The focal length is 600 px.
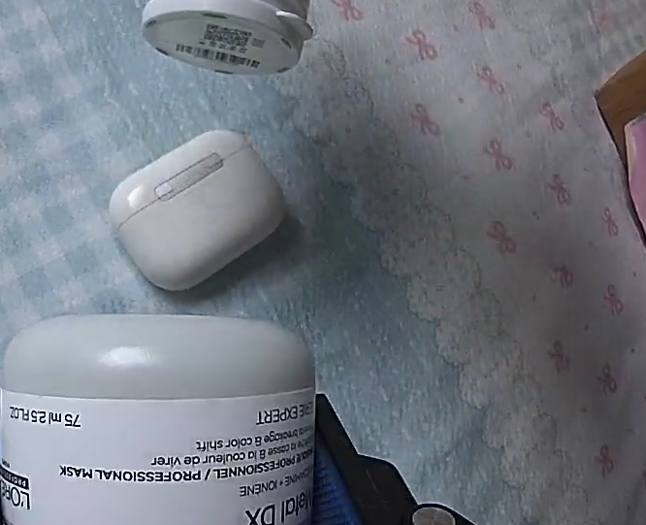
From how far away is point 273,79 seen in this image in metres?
0.237

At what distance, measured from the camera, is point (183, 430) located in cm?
7.6

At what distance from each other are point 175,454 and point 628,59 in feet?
1.216

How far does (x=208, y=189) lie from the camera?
0.655 ft

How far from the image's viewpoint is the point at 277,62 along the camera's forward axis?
0.139 meters

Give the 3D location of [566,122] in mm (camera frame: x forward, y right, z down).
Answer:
(293, 132, -70)

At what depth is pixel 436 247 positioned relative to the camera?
0.248 m

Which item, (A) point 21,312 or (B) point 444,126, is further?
(B) point 444,126

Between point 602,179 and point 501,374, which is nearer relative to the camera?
point 501,374

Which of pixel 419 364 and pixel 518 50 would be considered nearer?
pixel 419 364

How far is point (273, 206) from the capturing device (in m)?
0.211

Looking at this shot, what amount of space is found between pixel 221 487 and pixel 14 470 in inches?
1.24

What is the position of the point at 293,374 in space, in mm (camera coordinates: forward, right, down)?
(91, -4, 17)

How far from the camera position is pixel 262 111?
23.2 cm

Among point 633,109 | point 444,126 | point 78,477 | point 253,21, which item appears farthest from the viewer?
point 633,109

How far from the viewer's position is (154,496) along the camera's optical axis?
0.238 feet

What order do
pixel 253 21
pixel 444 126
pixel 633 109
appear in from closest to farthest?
pixel 253 21, pixel 444 126, pixel 633 109

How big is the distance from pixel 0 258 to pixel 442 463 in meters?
0.183

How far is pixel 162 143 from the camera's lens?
21.4 cm

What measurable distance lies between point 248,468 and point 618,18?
14.97 inches

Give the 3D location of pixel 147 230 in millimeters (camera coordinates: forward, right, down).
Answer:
(191, -57, -11)

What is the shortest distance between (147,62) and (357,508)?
192 mm
